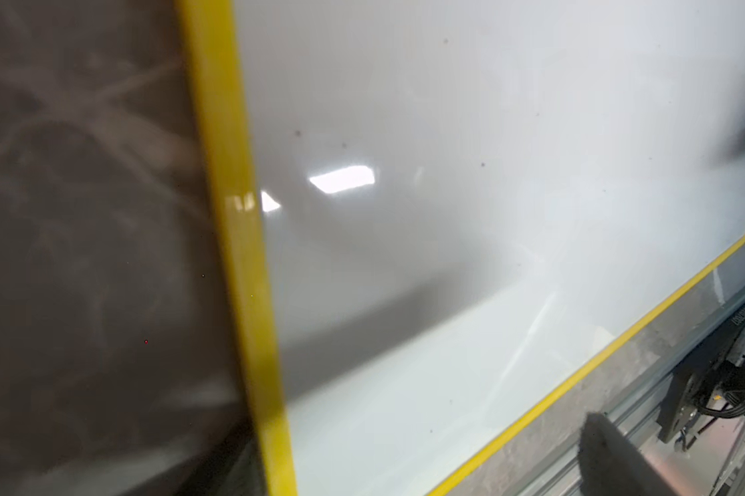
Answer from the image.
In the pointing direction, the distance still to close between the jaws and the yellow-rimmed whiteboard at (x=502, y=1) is 2 cm.
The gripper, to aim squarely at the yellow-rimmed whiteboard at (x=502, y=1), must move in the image up.
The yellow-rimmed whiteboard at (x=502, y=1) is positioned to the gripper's right.
